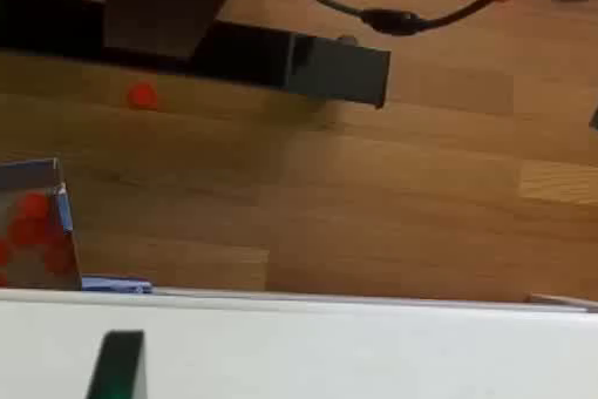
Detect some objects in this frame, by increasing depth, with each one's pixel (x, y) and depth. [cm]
1. red round token: [21, 231], 92.3 cm
2. red round token: [35, 205], 92.9 cm
3. red round token: [59, 258], 94.1 cm
4. red round token: [141, 95], 118.8 cm

